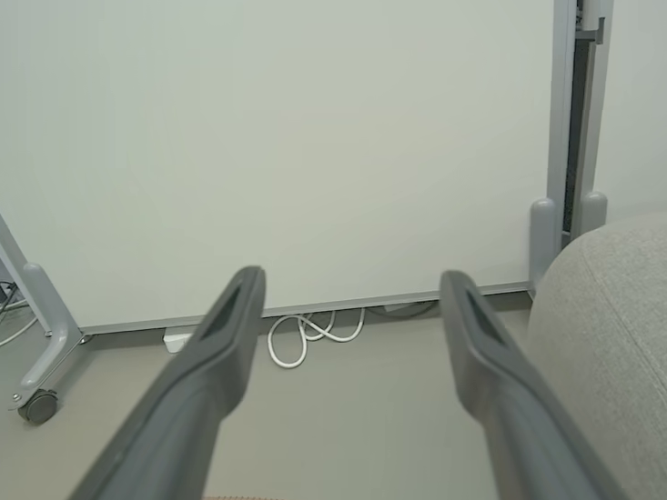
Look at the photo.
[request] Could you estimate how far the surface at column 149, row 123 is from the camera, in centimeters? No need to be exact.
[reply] approx. 70 centimeters
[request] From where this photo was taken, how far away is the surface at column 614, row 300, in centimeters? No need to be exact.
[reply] approx. 34 centimeters
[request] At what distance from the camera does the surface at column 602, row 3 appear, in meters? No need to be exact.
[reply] approx. 0.55 meters
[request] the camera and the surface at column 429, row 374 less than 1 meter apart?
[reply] yes
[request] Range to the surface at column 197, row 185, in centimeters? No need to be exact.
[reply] approx. 75 centimeters
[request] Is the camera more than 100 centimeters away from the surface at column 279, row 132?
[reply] no
